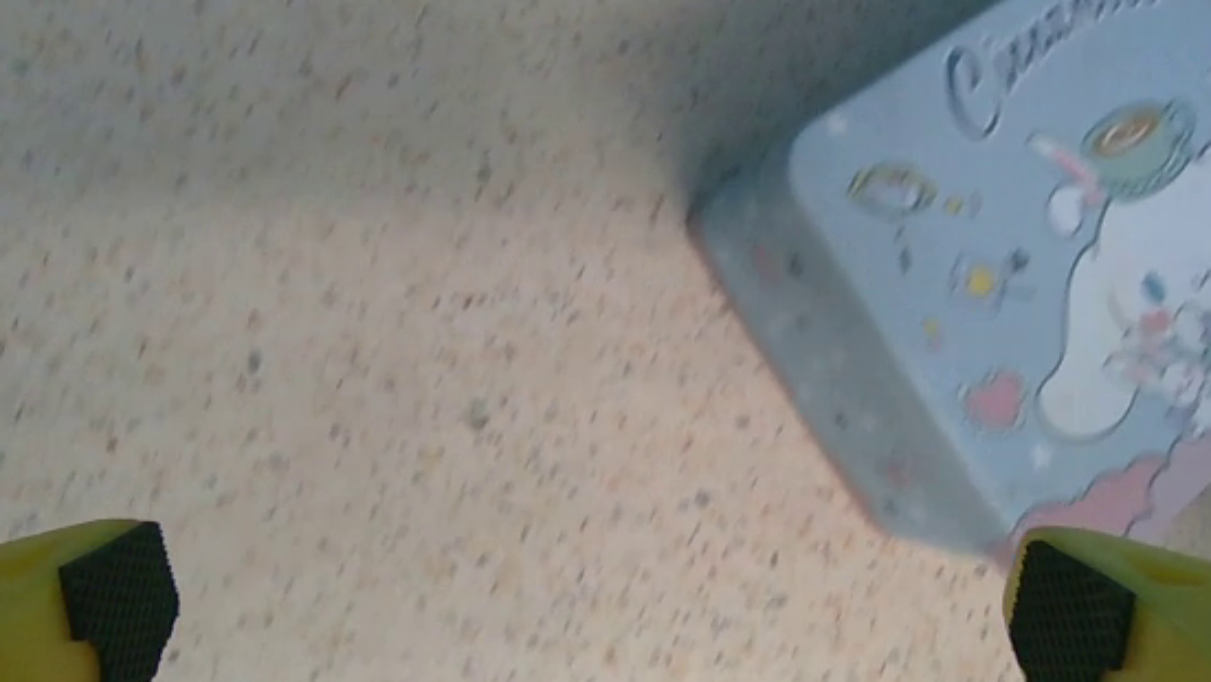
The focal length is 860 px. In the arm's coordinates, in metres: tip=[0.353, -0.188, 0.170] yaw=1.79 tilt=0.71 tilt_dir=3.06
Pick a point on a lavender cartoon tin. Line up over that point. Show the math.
Lavender cartoon tin: pixel (998, 271)
Going straight down, the gripper lands at: (448, 481)
Error right in the picture ~ 0.122 m
Error up in the picture ~ 0.053 m
Picture right, in the arm's axes = (cos(yaw), sin(yaw)) = (cos(1.79), sin(1.79)) = (-0.217, 0.976)
Picture up, in the arm's axes = (-sin(yaw), cos(yaw)) = (-0.976, -0.217)
Move = error right * picture right + error up * picture up = 0.122 * (-0.217, 0.976) + 0.053 * (-0.976, -0.217) = (-0.078, 0.108) m
Goal = tip + move = (0.353, -0.188) + (-0.078, 0.108) = (0.275, -0.080) m
Length of the move = sqrt((-0.078)**2 + 0.108**2) = 0.133 m
Lined up already (within 0.02 m)? 0.133 >= 0.02, so no
